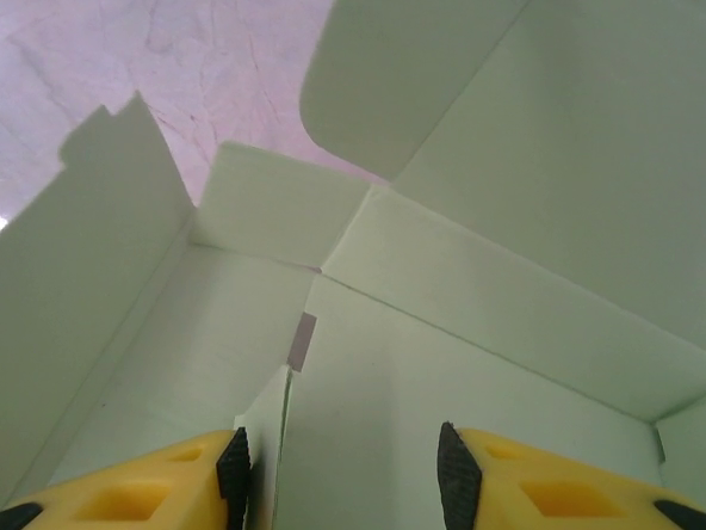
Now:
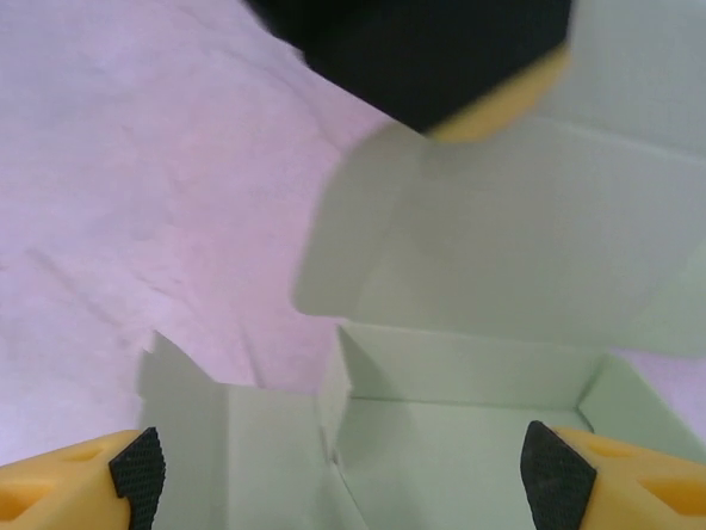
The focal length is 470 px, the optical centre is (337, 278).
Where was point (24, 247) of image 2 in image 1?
[3, 32]
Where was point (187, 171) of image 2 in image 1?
out of view
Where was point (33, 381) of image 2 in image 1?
out of view
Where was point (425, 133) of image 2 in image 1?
moved
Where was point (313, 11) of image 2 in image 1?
moved
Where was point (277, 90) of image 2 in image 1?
out of view
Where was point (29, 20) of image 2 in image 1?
out of view
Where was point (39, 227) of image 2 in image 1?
[26, 8]
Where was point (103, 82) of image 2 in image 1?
out of view
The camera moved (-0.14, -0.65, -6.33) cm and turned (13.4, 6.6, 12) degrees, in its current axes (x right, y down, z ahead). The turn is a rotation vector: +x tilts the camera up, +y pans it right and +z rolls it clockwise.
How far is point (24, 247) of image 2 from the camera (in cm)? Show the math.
In image 1: (3, 32)
Lens distortion: small
Corrected for the turn = (3, 32) rotated by (-13.4, -6.6, -12) degrees = (-91, 221)
Disparity in x = -91 - 24 = -115 px
Pixels from centre = -91 - 337 = -428 px
Depth = (focal length * move right - pixels from centre * move ahead) / disparity = (470 * (-0.14) - (-428) * (-6.33)) / (-115) = (-65.8 - 2709.24) / (-115) = -2775.04 / (-115) = 24.1 cm
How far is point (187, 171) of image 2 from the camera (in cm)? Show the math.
In image 1: out of view, so can't triangulate
Depth ≈ 28.5 cm
